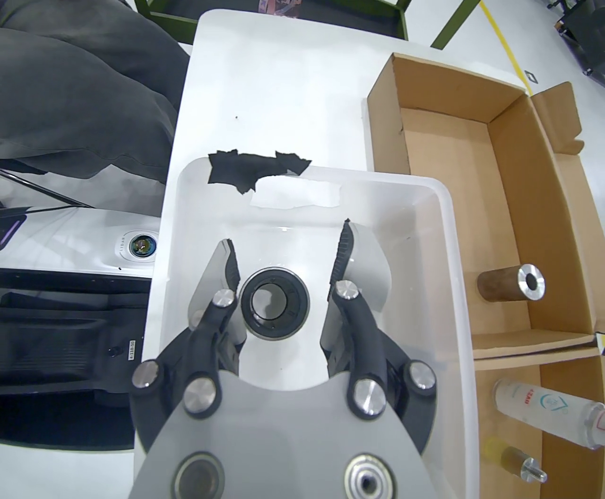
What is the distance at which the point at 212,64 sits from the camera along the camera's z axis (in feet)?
0.950

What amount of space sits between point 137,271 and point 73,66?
334 millimetres

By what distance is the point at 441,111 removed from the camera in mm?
316

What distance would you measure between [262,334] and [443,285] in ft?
0.448

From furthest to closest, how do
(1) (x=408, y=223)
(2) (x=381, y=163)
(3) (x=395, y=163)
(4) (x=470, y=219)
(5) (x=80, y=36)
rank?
(5) (x=80, y=36), (4) (x=470, y=219), (2) (x=381, y=163), (3) (x=395, y=163), (1) (x=408, y=223)

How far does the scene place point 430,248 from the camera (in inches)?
7.01

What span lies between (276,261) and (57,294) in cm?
61.9

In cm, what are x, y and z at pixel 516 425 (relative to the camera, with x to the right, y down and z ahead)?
(25.9, 21.6, 22.8)

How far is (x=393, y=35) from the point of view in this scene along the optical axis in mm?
641

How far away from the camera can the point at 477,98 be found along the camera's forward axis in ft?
0.951

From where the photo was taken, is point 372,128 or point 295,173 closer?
point 295,173

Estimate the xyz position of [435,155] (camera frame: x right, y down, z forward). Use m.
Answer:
(0.192, -0.116, 0.300)

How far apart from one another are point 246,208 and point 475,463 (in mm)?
256

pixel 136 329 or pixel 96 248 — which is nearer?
pixel 96 248

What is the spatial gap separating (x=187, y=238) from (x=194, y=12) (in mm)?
734

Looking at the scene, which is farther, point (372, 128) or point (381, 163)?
point (372, 128)

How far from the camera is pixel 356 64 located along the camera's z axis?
0.326 metres

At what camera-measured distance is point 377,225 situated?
0.822ft

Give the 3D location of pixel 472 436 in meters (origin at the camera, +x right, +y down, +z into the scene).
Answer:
(0.115, 0.126, 0.131)

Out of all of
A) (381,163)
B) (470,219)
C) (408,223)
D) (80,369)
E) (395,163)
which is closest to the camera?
(408,223)

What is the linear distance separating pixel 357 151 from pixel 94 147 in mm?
436

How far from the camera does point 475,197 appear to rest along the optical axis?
0.294 metres

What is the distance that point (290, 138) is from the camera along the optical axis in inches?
11.01
